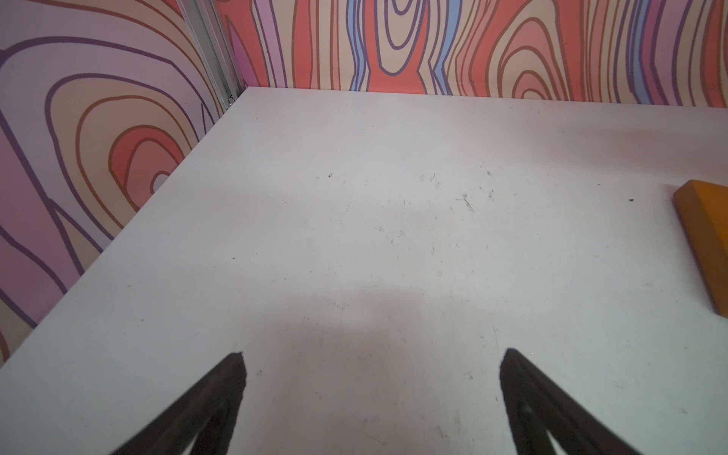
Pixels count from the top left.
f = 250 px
Find the depth of the point at (410, 306). [metres] Tell me briefly.
Roughly 0.180m.

Find the depth of the point at (247, 97). [metres] Tell me briefly.
Roughly 0.378m.

Find the depth of the point at (629, 353). [metres] Tell me briefly.
Roughly 0.158m.

Find the depth of the point at (319, 94). [metres] Tell me briefly.
Roughly 0.383m.

